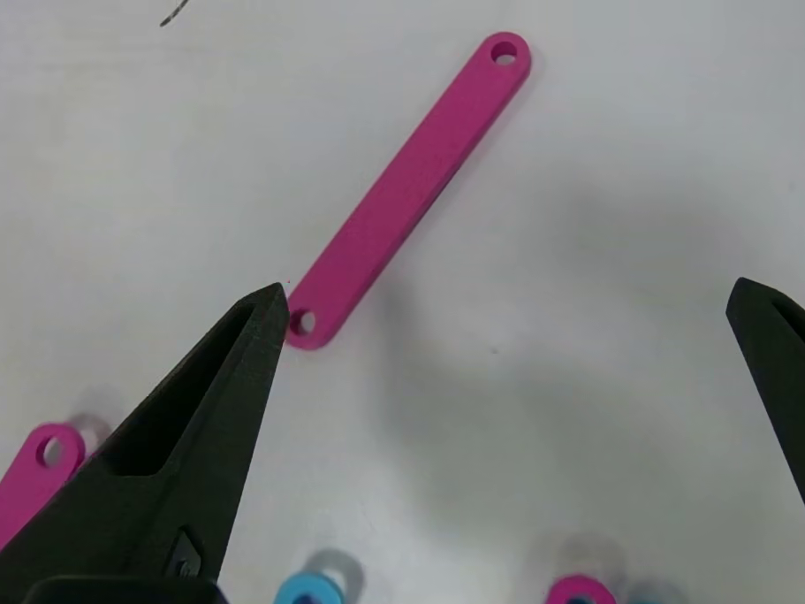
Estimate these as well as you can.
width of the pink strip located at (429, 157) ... 19 mm
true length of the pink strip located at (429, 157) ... 127 mm
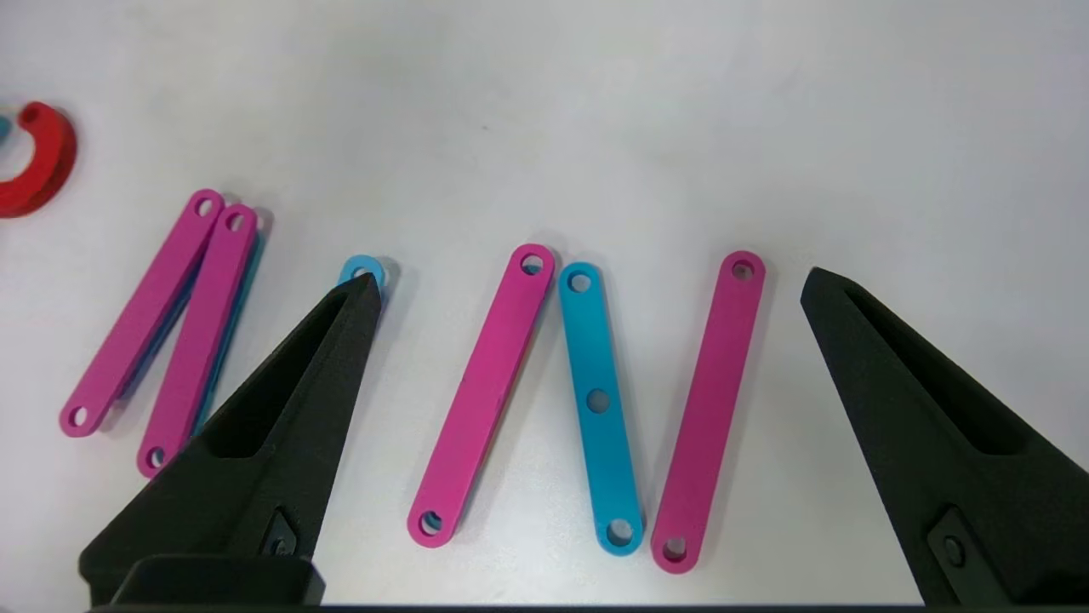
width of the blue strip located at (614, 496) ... 17 mm
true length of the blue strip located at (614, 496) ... 116 mm
